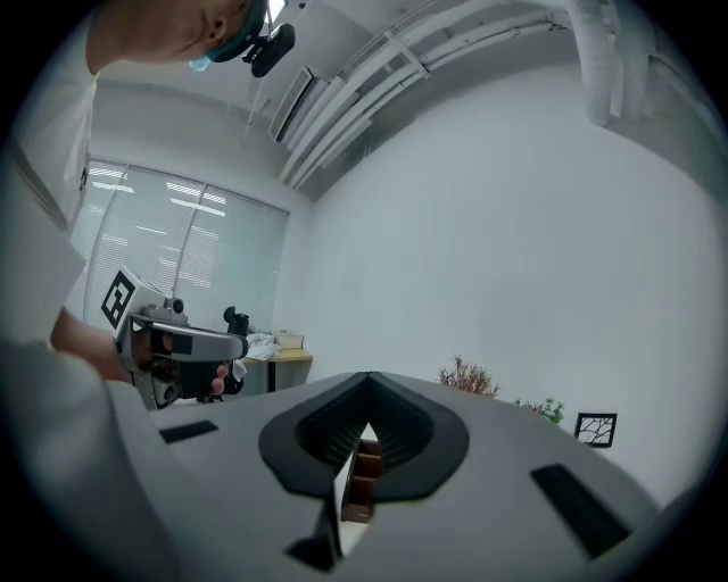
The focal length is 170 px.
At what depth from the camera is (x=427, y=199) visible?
0.83m

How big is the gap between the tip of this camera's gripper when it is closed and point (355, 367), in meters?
1.02

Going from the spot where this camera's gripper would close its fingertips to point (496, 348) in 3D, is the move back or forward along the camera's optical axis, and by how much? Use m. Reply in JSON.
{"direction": "forward", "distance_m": 0.401}

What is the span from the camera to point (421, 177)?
2.878ft

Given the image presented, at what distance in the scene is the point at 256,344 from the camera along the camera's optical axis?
4.087ft

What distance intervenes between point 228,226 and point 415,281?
6.463 ft

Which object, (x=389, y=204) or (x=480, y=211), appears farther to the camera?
(x=389, y=204)

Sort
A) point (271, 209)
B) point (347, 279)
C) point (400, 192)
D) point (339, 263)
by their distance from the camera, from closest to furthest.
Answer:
point (400, 192)
point (347, 279)
point (339, 263)
point (271, 209)

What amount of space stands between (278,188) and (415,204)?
73.79 inches

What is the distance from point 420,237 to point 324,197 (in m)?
1.59

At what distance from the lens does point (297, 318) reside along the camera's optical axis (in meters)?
1.83

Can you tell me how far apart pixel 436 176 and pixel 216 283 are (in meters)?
2.10

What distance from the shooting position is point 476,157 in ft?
2.09

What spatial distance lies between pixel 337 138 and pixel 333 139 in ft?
0.11

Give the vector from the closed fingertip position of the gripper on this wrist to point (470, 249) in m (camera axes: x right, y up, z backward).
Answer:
(0.427, 0.214, -0.531)

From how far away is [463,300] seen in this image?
0.63 meters

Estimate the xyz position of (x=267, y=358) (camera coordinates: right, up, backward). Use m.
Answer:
(-0.812, -0.569, -1.235)

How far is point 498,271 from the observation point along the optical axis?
0.54m

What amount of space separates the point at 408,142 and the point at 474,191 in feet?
2.39

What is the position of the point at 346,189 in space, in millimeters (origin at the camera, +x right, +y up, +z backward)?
(-207, 968, -1532)

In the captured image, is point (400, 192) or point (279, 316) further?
point (279, 316)

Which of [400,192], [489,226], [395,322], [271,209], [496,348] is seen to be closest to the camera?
[496,348]

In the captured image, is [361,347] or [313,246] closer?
[361,347]

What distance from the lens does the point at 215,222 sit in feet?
4.62

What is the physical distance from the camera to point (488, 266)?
1.885 feet

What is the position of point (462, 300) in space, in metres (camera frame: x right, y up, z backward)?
(0.375, -0.047, -0.633)

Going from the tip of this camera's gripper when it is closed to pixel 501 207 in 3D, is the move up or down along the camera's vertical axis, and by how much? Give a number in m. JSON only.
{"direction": "up", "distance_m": 0.380}
